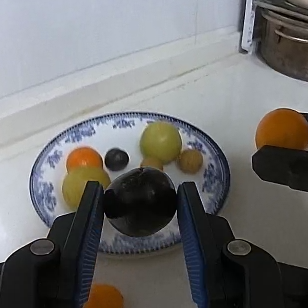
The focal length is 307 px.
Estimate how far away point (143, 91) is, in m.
0.50
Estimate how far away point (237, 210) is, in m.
0.29
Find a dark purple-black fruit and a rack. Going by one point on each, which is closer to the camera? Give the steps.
Dark purple-black fruit: at (141, 203), depth ≈ 10.8 cm
Rack: at (249, 16), depth ≈ 56.4 cm
Comparison: 10.8 < 56.4
Closer: dark purple-black fruit
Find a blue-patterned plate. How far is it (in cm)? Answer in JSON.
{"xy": [206, 145], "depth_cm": 35.9}
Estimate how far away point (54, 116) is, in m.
0.42
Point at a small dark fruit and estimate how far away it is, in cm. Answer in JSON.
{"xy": [116, 159], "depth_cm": 33.2}
